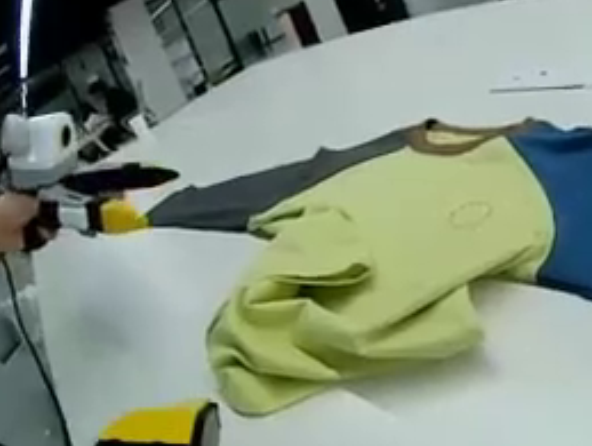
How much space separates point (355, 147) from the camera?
0.543m

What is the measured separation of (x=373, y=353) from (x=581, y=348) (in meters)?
0.103

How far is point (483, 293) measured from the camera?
25.5 centimetres

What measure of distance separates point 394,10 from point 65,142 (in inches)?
97.62

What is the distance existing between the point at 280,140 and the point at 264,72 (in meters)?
0.912

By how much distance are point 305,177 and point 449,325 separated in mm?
334

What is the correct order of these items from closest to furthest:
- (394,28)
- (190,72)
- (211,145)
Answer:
(211,145), (394,28), (190,72)

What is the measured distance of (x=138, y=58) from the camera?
538.1cm

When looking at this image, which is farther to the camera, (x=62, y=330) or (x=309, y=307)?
(x=62, y=330)

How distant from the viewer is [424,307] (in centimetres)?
24.6

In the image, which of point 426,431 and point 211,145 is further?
point 211,145

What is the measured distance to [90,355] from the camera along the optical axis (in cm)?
44.9

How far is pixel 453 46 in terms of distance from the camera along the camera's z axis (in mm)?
733

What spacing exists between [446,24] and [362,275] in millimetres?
851

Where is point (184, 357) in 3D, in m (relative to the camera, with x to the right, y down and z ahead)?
(-0.092, 0.103, 0.360)

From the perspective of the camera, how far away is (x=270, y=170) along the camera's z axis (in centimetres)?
62.0

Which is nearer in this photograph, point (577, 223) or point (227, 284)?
point (577, 223)

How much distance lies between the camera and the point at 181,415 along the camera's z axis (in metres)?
0.105

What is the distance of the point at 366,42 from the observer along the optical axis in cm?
114.9

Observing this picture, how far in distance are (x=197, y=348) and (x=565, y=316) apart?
10.34 inches

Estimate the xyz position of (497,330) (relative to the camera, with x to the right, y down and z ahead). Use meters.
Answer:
(0.101, 0.057, 0.228)

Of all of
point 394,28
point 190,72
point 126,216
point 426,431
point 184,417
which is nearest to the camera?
point 184,417

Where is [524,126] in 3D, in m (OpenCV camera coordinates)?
(0.196, -0.084, 0.377)
